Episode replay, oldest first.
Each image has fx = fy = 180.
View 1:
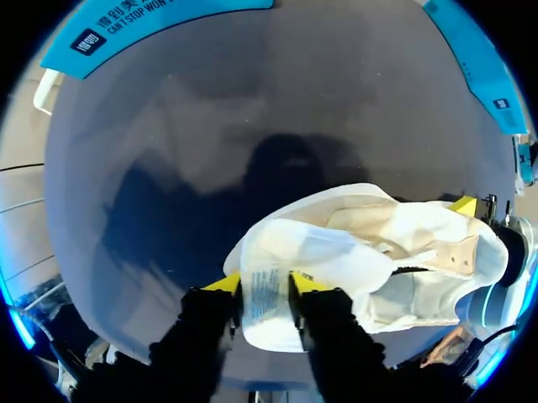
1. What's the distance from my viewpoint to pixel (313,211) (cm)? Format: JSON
{"result_cm": 12.9}
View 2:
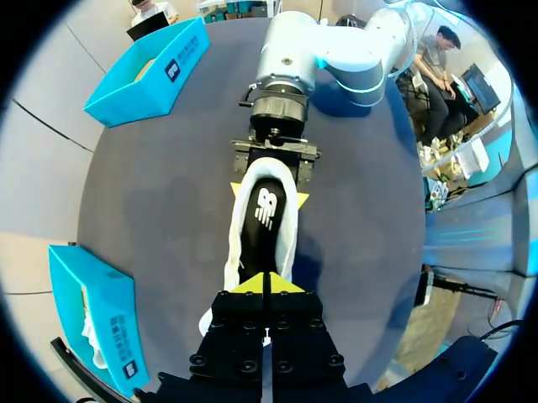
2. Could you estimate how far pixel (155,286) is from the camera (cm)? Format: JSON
{"result_cm": 29.1}
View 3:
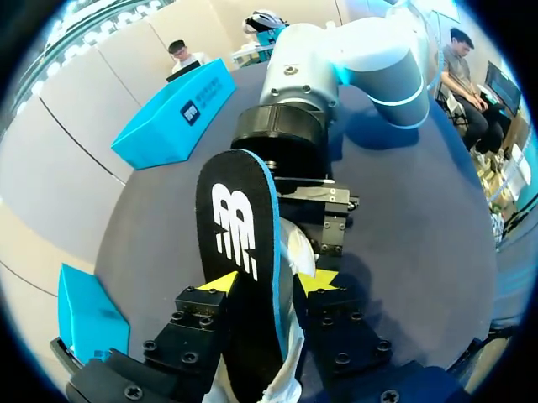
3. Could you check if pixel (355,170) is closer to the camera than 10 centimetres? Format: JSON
{"result": false}
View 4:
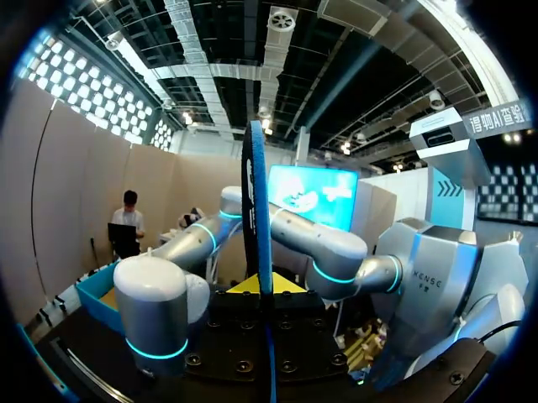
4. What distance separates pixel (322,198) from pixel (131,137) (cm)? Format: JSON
{"result_cm": 608.4}
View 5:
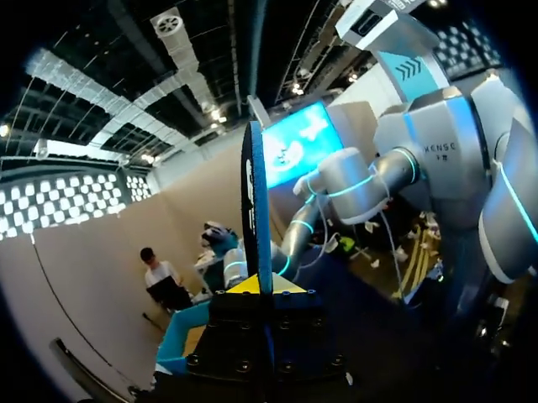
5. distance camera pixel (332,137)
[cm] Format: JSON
{"result_cm": 158.6}
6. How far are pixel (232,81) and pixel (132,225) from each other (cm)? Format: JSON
{"result_cm": 510.2}
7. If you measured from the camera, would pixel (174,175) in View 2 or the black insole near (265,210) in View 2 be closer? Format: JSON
{"result": "black insole near (265,210) in View 2"}
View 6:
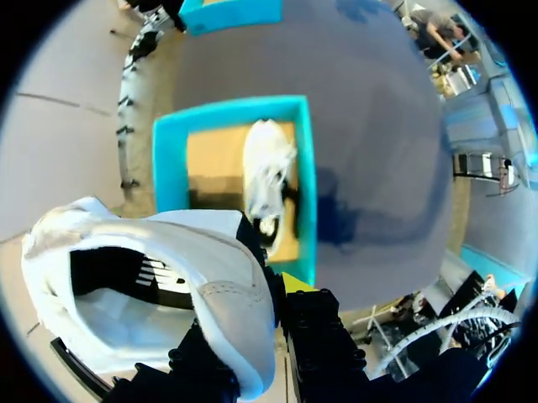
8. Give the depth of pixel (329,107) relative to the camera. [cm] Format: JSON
{"result_cm": 39.6}
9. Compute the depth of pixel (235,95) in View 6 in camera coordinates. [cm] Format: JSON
{"result_cm": 39.9}
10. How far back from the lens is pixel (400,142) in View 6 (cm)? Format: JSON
{"result_cm": 39.8}
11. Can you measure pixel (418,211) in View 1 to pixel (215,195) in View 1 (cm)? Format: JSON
{"result_cm": 20.2}
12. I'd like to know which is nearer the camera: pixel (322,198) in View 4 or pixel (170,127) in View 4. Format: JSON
{"result": "pixel (322,198) in View 4"}
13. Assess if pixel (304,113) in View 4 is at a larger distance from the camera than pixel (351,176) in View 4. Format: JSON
{"result": true}
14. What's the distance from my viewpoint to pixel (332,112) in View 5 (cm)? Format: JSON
{"result_cm": 205.9}
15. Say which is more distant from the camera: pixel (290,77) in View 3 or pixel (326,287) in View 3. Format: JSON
{"result": "pixel (290,77) in View 3"}
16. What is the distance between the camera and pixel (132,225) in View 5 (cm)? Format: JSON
{"result_cm": 202.7}
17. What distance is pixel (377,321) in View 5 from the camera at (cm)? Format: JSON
{"result_cm": 41.5}
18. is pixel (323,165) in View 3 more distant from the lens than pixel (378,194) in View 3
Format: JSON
{"result": false}
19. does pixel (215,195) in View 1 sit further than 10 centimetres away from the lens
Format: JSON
{"result": true}
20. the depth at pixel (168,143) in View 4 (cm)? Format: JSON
{"result_cm": 645.9}
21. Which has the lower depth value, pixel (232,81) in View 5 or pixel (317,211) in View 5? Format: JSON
{"result": "pixel (317,211) in View 5"}
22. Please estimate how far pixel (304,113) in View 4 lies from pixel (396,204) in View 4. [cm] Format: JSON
{"result_cm": 435.2}
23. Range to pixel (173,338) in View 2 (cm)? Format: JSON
{"result_cm": 26.9}
